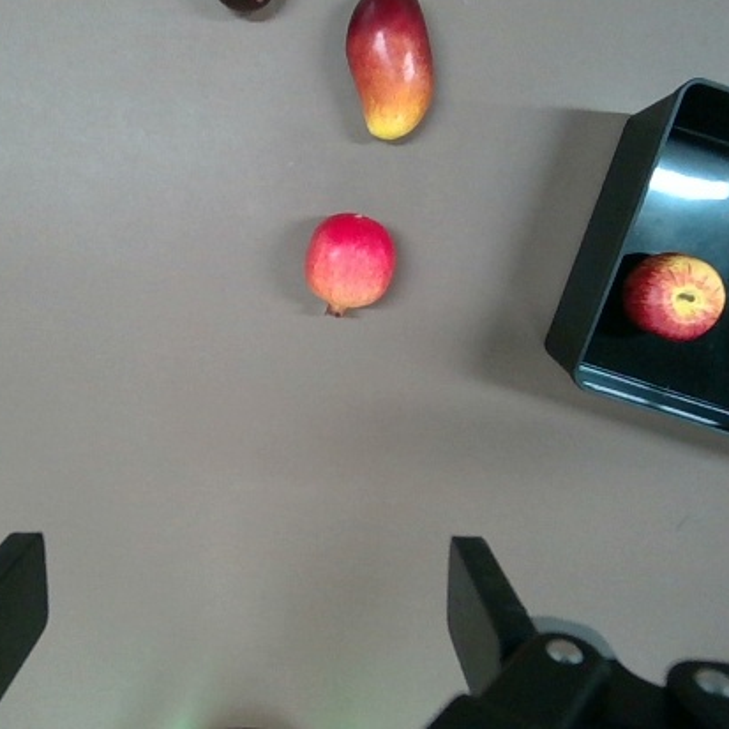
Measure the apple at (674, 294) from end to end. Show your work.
Physical size ≈ 6.8 cm
Edges: (663, 338), (684, 256)
Size in pixels = sqrt((684 - 663)^2 + (338 - 256)^2) = 85 px
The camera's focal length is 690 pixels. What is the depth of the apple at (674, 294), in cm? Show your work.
Distance = focal length * physical size / size in pixels = 690 * 6.8 / 85 = 55.2 cm
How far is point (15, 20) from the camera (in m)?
0.596
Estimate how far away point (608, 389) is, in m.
0.556
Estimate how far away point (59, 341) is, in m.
0.639
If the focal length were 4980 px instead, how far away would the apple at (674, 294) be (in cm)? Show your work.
Distance = focal length * physical size / size in pixels = 4980 * 6.8 / 85 = 398.4 cm
